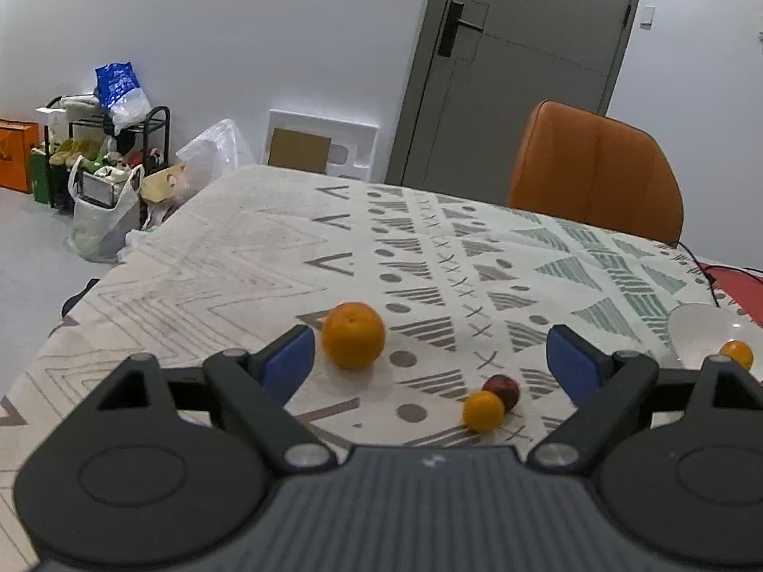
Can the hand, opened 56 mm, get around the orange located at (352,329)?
Yes

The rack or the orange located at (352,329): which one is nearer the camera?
It's the orange.

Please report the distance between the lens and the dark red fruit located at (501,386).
Looks like 252 mm.

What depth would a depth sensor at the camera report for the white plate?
361 mm.

